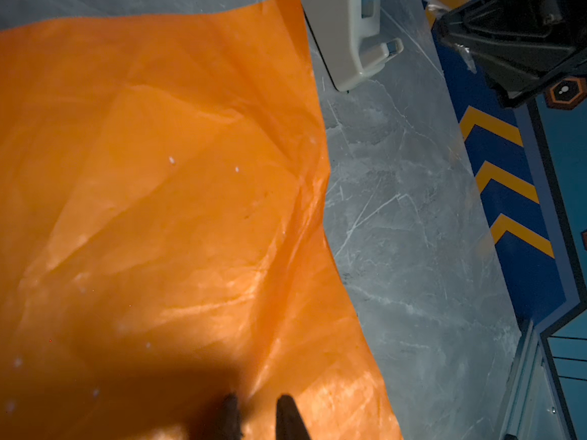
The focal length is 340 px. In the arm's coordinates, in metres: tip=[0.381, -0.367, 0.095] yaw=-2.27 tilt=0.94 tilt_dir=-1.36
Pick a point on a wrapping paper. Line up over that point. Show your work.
Wrapping paper: pixel (48, 213)
Where the gripper would land: (260, 414)
Error right in the image ≈ -0.057 m
Error up in the image ≈ 0.043 m
Image right, in the arm's axes = (cos(yaw), sin(yaw)) = (cos(-2.27), sin(-2.27)) = (-0.644, -0.765)
Image up, in the arm's axes = (-sin(yaw), cos(yaw)) = (0.765, -0.644)
Move = error right * image right + error up * image up = -0.057 * (-0.644, -0.765) + 0.043 * (0.765, -0.644) = (0.070, 0.016) m
Goal = tip + move = (0.381, -0.367) + (0.070, 0.016) = (0.451, -0.351) m
Distance to move = sqrt(0.070^2 + 0.016^2) = 0.072 m
Lined up to begin with (within 0.02 m)? 0.072 >= 0.02, so no
